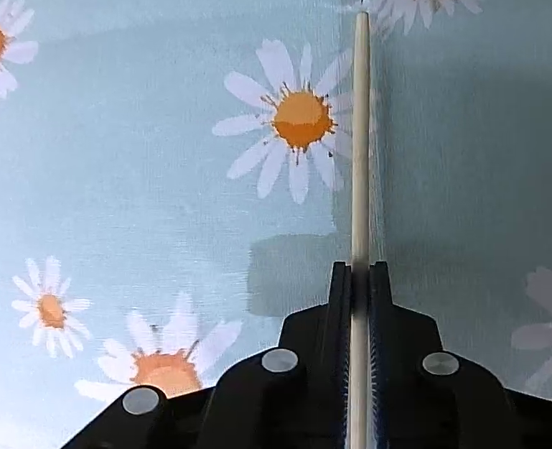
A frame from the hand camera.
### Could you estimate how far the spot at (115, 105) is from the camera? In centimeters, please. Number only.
15.3

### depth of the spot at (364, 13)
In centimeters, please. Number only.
14.2

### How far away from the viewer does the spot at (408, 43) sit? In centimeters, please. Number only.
14.4

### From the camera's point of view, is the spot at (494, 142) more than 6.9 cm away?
yes

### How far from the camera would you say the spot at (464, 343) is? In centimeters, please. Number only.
13.8

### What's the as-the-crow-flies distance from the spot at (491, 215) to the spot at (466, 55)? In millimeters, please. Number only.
59

